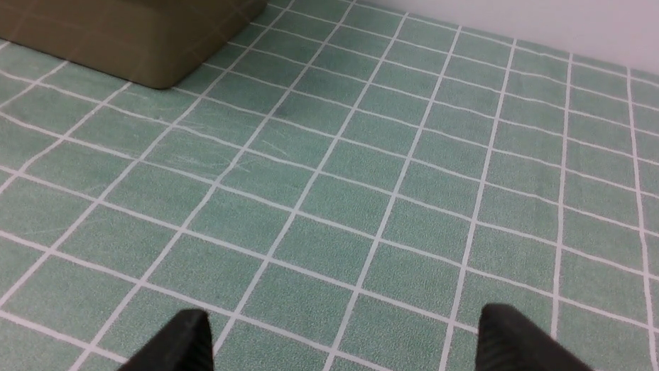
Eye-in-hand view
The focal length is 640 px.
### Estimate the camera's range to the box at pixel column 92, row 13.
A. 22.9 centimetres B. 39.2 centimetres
B.

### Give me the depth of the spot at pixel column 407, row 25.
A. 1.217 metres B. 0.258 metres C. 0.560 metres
C.

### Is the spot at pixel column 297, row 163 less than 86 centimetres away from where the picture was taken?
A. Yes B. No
A.

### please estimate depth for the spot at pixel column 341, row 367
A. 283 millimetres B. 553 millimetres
A.

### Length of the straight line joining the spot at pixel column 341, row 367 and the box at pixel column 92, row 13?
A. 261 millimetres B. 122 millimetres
A.

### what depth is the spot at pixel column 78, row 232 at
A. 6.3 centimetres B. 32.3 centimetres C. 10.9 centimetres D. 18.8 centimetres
B.

